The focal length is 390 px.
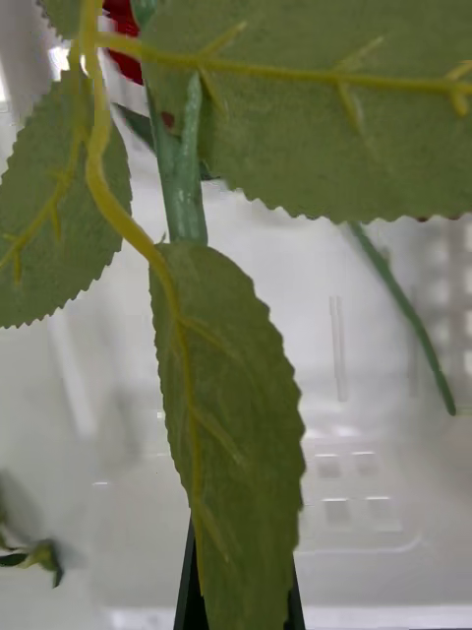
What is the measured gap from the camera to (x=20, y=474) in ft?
1.052

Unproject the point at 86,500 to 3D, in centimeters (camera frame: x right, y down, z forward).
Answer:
(-12.1, 15.4, 32.0)

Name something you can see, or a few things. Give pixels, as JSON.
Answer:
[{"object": "green rose stem", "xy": [183, 186]}]

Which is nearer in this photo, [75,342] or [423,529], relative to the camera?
[423,529]

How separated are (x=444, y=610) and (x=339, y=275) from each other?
0.171 meters

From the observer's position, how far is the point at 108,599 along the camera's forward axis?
0.348 metres

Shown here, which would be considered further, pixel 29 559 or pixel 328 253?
pixel 29 559

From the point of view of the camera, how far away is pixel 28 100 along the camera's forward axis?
240 millimetres

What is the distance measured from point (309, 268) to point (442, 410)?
0.406 ft

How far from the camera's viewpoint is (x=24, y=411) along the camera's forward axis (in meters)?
0.303

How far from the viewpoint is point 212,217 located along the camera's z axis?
23.9 centimetres

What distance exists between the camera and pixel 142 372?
0.278 metres

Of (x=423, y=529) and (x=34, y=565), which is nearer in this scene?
(x=423, y=529)

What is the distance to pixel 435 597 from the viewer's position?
6.67 inches

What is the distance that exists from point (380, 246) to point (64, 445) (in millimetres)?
277

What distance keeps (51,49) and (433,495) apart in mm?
346

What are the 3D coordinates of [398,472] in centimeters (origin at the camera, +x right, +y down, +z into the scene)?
(10.5, 9.8, 24.1)

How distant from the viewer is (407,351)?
0.791 feet
